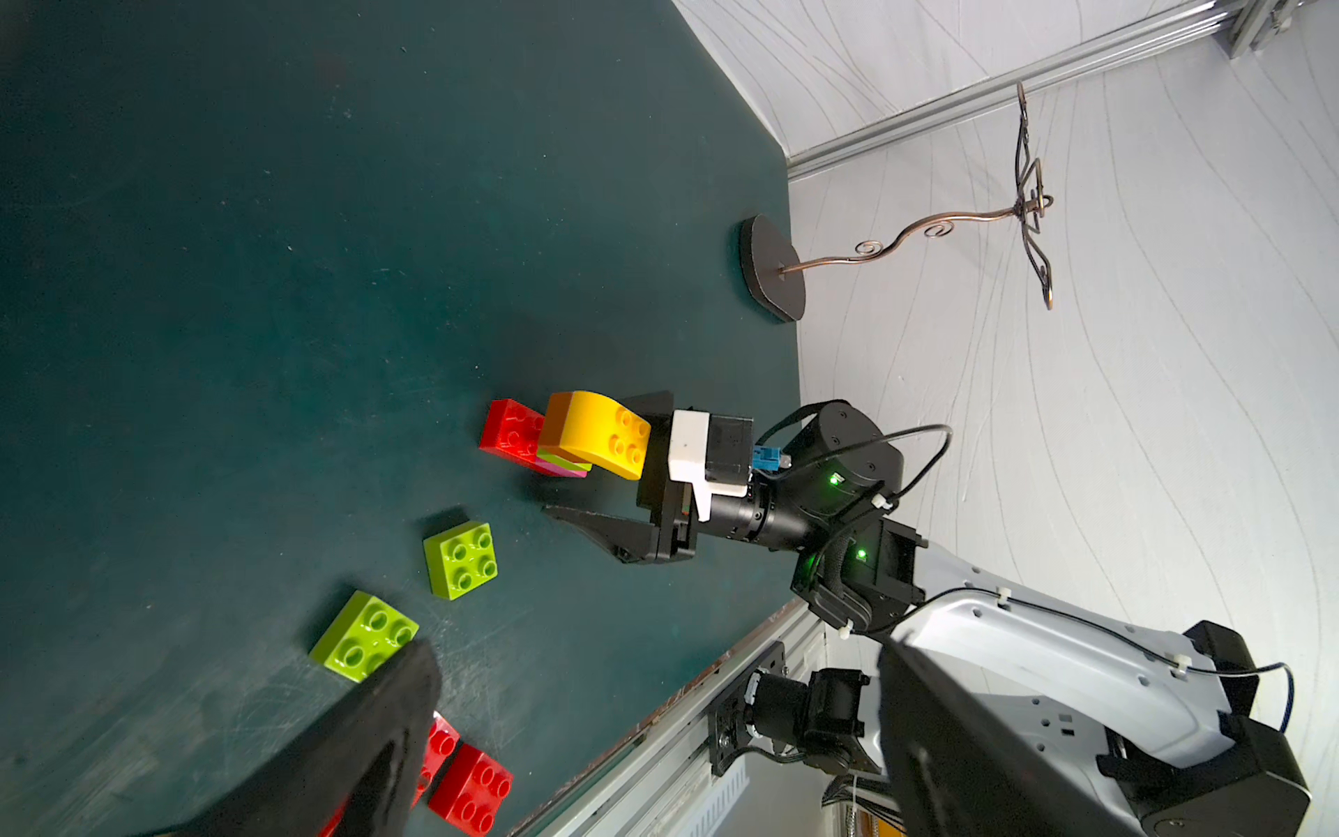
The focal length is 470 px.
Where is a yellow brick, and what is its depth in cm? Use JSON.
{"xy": [597, 431], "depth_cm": 25.6}
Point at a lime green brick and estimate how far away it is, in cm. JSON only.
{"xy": [369, 632], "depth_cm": 22.6}
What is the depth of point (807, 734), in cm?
48.8
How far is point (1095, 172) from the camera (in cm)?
64.6
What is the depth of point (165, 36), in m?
0.193
